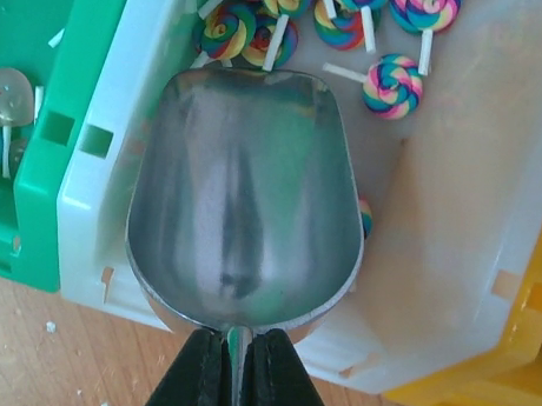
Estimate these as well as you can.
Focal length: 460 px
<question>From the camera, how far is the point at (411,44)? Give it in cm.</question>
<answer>19.0 cm</answer>
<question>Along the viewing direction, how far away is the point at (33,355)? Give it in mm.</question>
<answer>185 mm</answer>
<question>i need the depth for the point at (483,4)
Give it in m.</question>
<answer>0.166 m</answer>
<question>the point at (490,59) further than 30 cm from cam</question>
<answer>no</answer>
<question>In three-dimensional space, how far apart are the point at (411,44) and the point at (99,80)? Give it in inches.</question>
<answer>5.3 in</answer>
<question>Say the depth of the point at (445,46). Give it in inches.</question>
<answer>7.3 in</answer>
